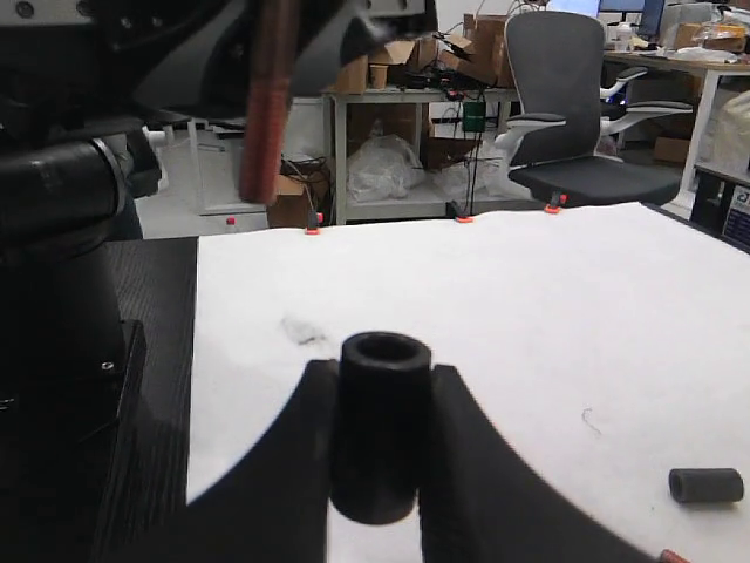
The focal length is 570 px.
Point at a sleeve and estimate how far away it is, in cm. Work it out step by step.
Location: (381, 428)
Endpoints: (372, 525), (392, 332)
Span in the image = sqrt((392 - 372)**2 + (525 - 332)**2) = 194 px
Actual span ~ 3.8 cm
Distance from the camera = focal length * actual span / span in the image = 570 * 3.8 / 194 = 11.2 cm
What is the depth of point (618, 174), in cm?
205.7
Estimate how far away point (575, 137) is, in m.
2.165
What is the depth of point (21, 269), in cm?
34.7
